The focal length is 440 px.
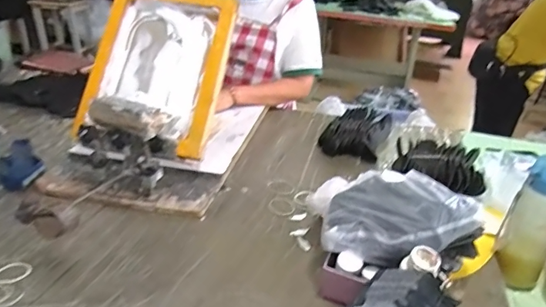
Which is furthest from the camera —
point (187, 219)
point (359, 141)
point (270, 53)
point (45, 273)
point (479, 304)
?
point (270, 53)

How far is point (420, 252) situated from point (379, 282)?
0.07 metres

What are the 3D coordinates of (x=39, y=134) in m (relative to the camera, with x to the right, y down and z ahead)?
(-0.575, -0.047, 1.153)

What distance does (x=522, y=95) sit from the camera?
172.9 centimetres

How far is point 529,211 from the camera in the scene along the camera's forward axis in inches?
26.73

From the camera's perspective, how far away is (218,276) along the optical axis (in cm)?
71.1

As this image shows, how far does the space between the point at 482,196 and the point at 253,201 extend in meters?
0.46

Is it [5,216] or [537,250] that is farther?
[5,216]

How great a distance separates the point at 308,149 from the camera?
3.643 feet

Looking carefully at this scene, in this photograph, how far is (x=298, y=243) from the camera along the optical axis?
784 mm

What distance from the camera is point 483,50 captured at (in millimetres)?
1754

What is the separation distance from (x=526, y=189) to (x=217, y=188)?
58.9cm

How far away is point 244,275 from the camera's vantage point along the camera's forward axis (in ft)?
2.33

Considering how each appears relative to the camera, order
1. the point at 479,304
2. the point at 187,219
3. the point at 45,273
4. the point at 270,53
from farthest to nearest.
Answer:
the point at 270,53, the point at 187,219, the point at 45,273, the point at 479,304

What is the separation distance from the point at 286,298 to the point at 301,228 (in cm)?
18.1

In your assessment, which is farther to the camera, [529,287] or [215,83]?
[215,83]

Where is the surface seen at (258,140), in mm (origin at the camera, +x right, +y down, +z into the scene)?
(-35, -33, 1140)

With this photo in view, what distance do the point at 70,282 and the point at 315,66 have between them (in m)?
0.87

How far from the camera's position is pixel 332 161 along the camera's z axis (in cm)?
107.9

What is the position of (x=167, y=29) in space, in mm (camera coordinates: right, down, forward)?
(-229, -272, 987)

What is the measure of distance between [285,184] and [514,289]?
486 millimetres

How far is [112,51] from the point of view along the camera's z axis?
974 mm
